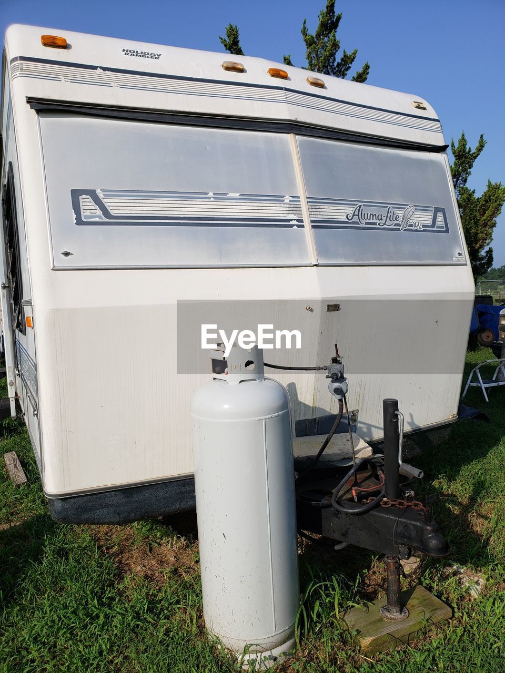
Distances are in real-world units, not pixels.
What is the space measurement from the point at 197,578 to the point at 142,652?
64 centimetres

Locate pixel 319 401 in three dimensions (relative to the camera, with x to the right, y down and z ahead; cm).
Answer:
(41, 39, 330)

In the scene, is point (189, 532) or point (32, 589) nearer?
point (32, 589)

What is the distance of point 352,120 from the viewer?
3.63 meters

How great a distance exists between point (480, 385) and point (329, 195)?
191 inches

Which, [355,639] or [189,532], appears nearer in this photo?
[355,639]

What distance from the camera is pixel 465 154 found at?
11.6 meters

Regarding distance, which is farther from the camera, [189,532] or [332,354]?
[189,532]

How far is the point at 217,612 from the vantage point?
8.59ft

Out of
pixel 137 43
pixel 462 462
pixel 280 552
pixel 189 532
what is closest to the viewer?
pixel 280 552

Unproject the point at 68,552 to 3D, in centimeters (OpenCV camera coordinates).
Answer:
(-122, 142, 359)

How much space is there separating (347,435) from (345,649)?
119 cm

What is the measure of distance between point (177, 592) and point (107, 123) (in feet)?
8.75

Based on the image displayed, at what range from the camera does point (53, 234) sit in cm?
270

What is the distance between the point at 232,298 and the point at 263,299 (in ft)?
0.59

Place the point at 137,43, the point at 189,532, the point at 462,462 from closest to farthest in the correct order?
the point at 137,43, the point at 189,532, the point at 462,462

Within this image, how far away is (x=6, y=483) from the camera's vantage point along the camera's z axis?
15.7 ft

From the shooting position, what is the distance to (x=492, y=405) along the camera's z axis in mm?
7207

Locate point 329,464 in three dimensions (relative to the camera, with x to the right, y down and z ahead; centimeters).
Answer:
(45, 75, 318)

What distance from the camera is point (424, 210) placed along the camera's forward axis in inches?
151

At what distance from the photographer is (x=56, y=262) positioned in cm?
267

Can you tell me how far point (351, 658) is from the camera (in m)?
2.70

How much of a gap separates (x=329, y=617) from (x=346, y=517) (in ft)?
1.76
